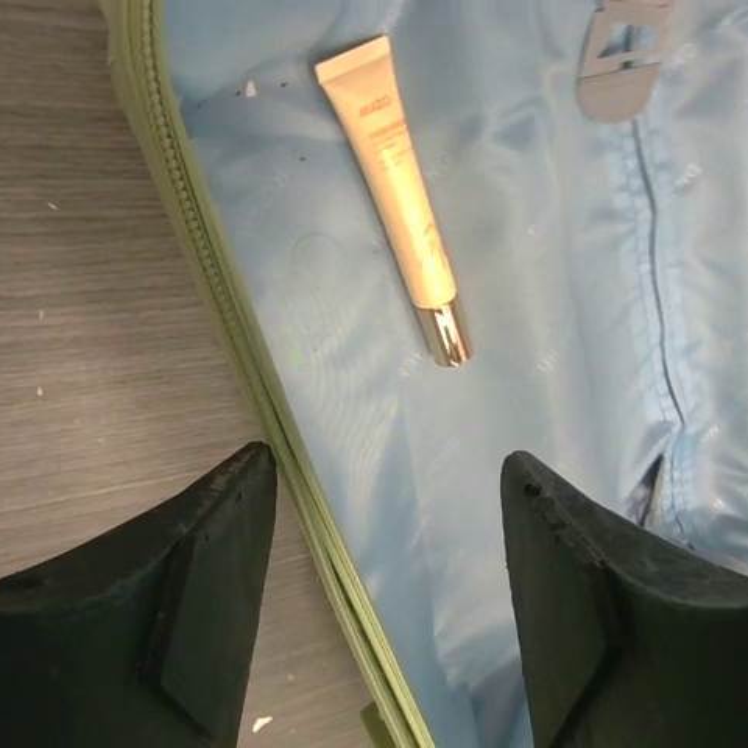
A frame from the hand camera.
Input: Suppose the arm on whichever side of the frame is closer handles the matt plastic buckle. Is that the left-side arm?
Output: no
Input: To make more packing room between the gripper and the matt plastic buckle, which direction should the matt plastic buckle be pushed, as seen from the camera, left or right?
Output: right
